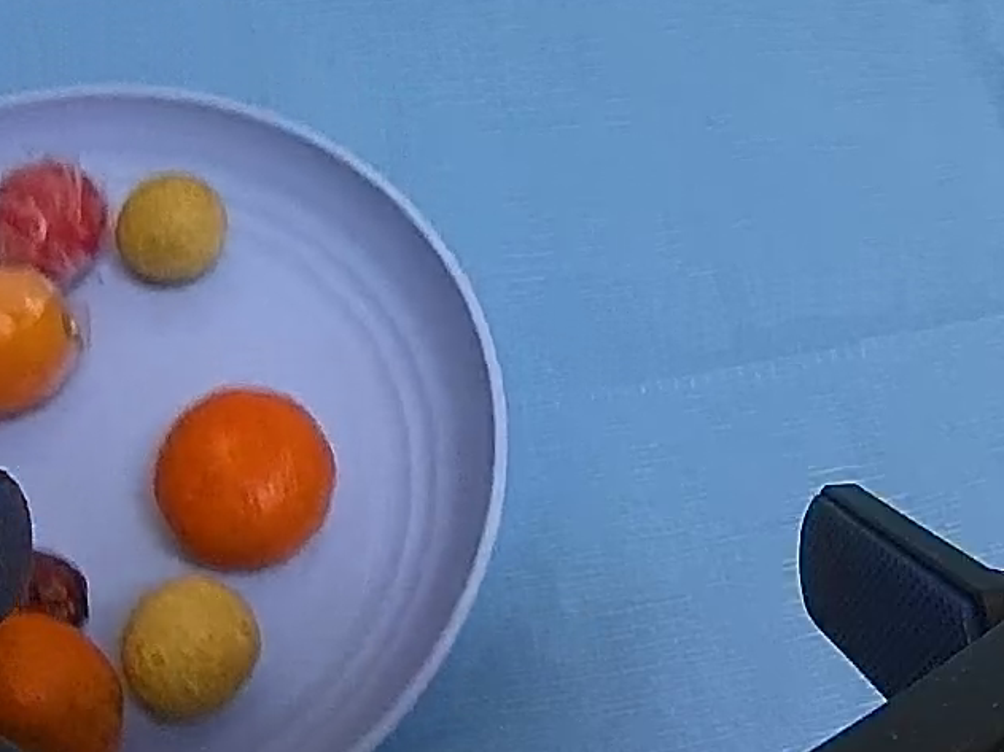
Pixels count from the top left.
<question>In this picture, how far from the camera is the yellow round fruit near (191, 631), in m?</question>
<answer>Approximately 0.212 m</answer>
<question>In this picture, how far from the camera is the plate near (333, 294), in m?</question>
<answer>Approximately 0.286 m</answer>
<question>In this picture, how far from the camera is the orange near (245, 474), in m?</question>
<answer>Approximately 0.230 m</answer>
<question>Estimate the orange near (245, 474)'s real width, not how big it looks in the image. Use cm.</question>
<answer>Approximately 3.7 cm</answer>
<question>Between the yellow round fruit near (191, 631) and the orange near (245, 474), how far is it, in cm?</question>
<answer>Approximately 3.4 cm</answer>
